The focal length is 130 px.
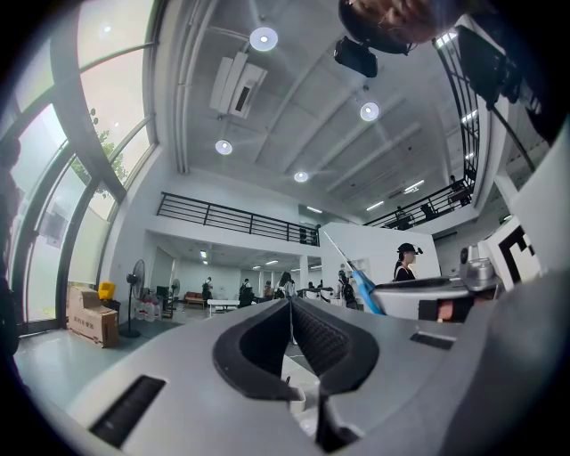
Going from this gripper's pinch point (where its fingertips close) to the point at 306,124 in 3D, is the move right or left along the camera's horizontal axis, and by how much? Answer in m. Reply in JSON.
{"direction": "right", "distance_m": 0.670}

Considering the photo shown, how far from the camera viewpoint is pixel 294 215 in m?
5.59

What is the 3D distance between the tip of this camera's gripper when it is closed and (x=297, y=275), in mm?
7980

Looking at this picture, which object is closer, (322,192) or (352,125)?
(352,125)

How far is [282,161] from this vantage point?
17.133 ft

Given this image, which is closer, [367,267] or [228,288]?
[367,267]

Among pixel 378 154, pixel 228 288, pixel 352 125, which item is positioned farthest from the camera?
pixel 228 288

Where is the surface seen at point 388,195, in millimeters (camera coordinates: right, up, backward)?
(5881, 1994, -6524)

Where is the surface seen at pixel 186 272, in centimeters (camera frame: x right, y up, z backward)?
(-511.6, -215.9, -577.9)

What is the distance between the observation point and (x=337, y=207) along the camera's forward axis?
274.92 inches

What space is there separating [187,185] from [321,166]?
5212 mm

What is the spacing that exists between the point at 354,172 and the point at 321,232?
306.3 centimetres

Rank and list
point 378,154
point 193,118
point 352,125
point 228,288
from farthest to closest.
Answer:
point 228,288 > point 378,154 > point 352,125 > point 193,118

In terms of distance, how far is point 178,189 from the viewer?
3.59m

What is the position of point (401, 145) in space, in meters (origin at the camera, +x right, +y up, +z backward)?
(4.591, 3.392, -3.863)

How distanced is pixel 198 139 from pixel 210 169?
122.7 cm

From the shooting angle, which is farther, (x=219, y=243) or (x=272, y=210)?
(x=272, y=210)

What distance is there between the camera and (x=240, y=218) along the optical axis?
4.38 metres

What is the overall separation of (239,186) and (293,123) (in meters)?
2.94

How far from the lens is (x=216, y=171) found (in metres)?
4.44

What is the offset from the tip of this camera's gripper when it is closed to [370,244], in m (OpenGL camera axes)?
(2.492, -0.377, -3.484)

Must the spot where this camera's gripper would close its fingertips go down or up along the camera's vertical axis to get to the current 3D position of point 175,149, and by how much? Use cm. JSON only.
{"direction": "up", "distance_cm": 249.0}

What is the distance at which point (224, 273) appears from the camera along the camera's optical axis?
21.774 feet

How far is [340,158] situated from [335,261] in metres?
4.15

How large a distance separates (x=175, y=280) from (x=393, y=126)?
10890mm

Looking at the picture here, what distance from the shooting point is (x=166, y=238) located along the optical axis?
3.97 m

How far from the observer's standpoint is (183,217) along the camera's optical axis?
348.0 cm
